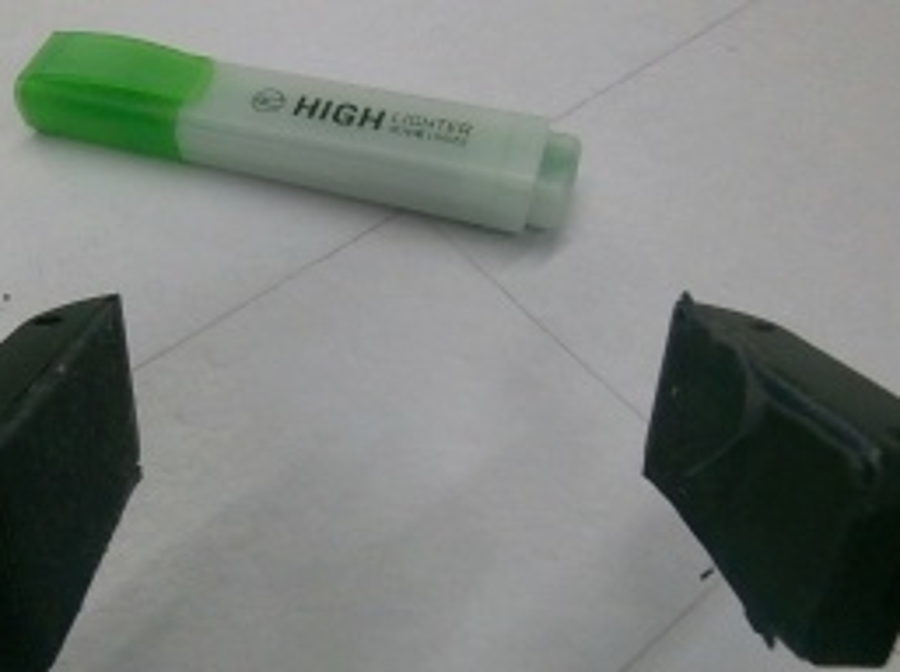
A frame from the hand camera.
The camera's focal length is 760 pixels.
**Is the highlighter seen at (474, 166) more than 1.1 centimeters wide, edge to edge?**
yes

